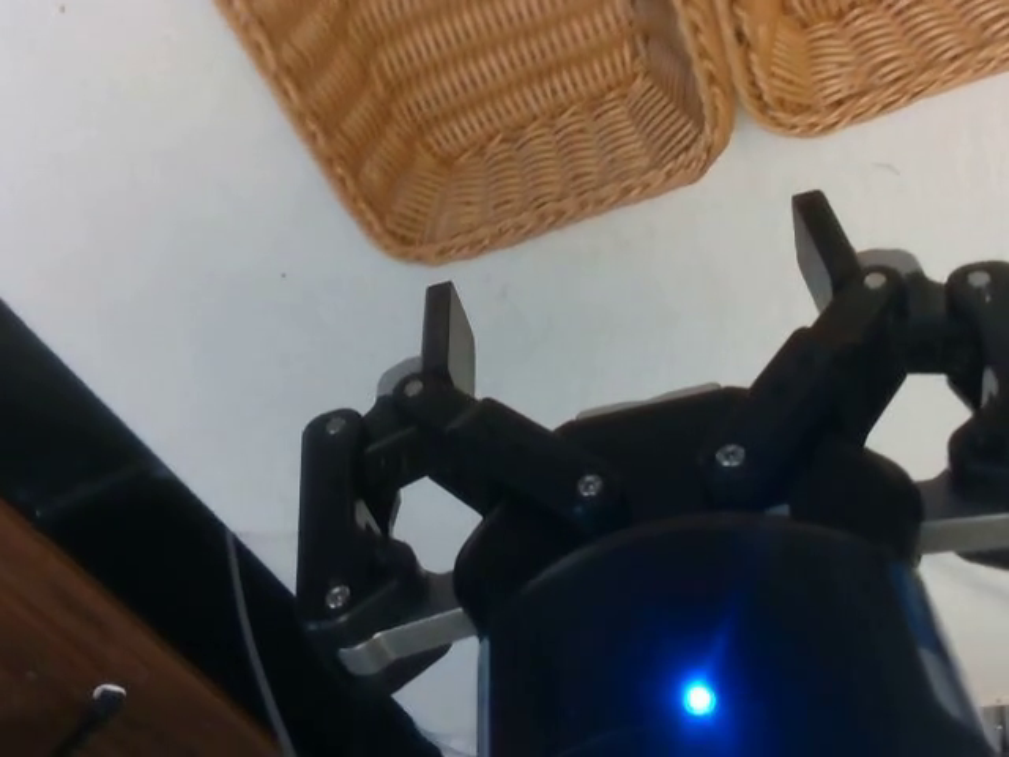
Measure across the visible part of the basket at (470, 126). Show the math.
Real span ≈ 20.2 cm
Opposite edges: (300, 131), (729, 131)
Apparent span = 729 - 300 = 429 px
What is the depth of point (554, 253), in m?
0.58
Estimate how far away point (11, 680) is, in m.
1.01
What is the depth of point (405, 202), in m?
0.51
